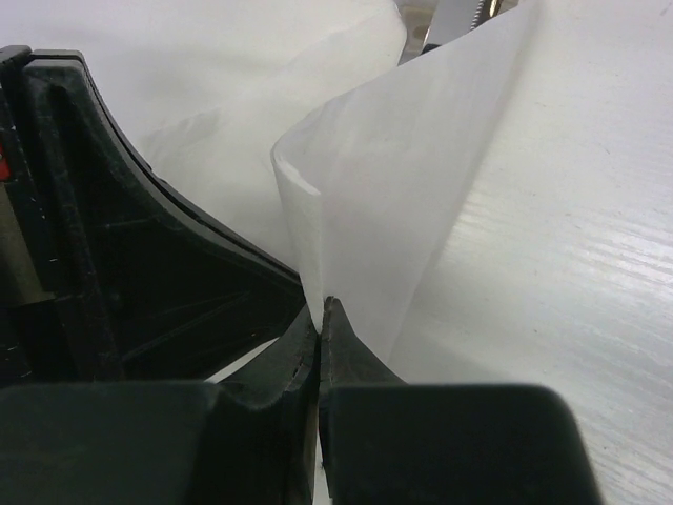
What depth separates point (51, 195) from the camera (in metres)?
0.09

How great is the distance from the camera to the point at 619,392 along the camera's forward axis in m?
0.15

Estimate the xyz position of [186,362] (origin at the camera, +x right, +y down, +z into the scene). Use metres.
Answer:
(-0.051, 0.036, 0.139)

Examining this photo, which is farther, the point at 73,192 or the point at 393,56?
the point at 393,56

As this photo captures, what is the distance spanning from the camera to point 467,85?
172 mm

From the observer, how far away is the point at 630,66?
0.504 ft

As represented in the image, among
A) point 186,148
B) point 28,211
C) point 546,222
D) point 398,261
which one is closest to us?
point 28,211

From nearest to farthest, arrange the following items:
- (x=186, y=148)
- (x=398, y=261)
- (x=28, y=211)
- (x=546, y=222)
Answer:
(x=28, y=211)
(x=546, y=222)
(x=398, y=261)
(x=186, y=148)

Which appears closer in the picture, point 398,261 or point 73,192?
point 73,192

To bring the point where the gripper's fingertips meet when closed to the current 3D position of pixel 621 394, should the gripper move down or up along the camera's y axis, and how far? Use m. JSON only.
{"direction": "down", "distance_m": 0.031}

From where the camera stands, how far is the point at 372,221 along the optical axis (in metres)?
0.19

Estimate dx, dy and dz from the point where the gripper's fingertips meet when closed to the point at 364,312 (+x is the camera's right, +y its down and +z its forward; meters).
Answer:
(0.016, 0.006, 0.031)

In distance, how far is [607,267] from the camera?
0.15 metres

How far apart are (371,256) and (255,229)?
0.211ft

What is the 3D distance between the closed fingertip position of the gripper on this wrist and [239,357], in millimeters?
37

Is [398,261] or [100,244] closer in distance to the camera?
[100,244]

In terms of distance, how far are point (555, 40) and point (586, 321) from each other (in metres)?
0.11

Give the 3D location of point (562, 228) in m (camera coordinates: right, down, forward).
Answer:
(0.087, -0.010, 0.160)

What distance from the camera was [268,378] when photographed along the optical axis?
0.08m

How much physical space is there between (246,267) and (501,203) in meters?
0.10

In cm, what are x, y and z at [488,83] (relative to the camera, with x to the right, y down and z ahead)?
(6.2, -7.1, 17.0)

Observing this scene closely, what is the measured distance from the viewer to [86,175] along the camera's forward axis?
9.8 cm

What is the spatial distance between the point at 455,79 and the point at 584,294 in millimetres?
100

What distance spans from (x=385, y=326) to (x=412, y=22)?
13.4 centimetres

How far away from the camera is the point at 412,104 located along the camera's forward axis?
0.592ft

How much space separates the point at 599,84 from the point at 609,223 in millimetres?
53

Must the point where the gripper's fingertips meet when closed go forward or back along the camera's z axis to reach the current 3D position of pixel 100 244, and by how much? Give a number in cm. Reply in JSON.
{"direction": "back", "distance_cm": 4.3}
